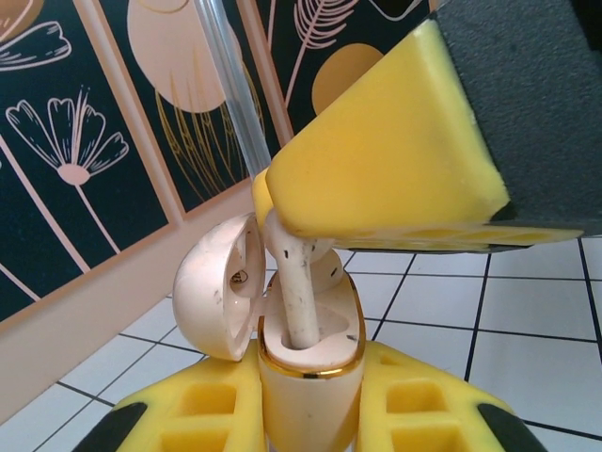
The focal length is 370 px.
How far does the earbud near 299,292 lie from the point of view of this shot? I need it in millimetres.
70 millimetres

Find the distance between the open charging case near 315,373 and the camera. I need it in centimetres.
6.5 centimetres

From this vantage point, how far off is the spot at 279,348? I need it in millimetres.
69 millimetres

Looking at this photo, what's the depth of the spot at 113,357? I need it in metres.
0.520 metres

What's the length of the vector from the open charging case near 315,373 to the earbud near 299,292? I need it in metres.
0.015 metres

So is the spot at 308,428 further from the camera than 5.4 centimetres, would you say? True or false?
true

